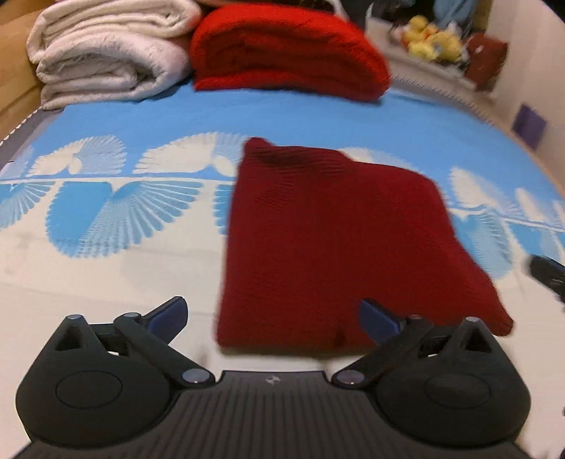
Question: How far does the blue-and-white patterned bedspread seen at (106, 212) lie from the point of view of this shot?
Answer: 31.0 cm.

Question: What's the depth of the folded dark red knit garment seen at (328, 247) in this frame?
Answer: 22.3 cm.

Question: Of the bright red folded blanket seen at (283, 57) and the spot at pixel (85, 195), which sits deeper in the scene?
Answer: The bright red folded blanket seen at (283, 57).

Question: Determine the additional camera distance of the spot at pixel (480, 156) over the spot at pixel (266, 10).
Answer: 10.2 cm.

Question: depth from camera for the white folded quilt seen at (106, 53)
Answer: 44.3 cm.

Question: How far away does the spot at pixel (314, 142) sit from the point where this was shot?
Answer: 47.3 cm.

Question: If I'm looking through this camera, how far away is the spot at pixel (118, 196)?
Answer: 33.2 cm.

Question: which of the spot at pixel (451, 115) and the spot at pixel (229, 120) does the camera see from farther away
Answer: The spot at pixel (451, 115).

